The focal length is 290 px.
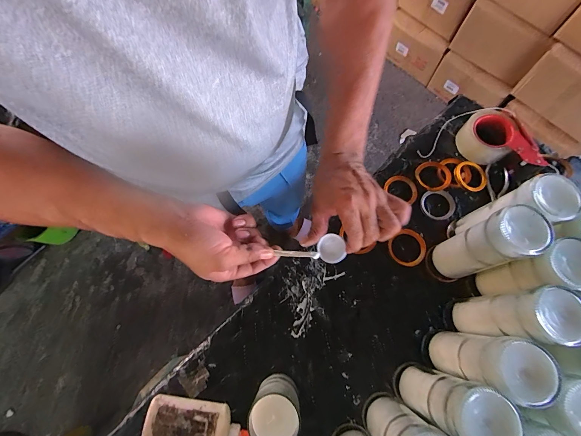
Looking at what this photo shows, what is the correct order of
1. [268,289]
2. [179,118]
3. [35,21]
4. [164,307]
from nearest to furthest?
[35,21], [179,118], [268,289], [164,307]

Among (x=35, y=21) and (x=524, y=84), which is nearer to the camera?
(x=35, y=21)

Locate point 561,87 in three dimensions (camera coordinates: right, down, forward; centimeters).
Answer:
(101.2, -48.8, 106.4)

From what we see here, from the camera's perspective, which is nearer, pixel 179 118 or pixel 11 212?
pixel 179 118

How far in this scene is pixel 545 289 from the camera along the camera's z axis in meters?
0.346

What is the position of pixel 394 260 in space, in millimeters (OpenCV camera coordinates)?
(200, 83, 551)

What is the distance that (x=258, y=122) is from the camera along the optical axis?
298 millimetres

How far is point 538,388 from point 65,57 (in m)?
0.508

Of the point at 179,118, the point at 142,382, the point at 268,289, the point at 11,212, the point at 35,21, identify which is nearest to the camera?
the point at 35,21

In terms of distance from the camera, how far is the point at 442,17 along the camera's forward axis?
1.233 metres

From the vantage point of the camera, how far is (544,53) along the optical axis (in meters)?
1.047

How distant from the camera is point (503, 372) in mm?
321

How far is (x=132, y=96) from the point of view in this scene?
0.213 metres

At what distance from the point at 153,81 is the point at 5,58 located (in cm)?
7.6

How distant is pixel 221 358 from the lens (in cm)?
50.3

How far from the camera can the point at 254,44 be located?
0.727 feet

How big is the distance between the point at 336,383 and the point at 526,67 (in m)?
1.363

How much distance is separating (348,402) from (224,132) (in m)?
0.471

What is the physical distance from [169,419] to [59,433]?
969mm

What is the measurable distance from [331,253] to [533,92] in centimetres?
130.1

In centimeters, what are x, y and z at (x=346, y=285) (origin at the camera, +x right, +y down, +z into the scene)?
(10.8, 12.9, 54.4)

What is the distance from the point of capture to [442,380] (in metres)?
0.368
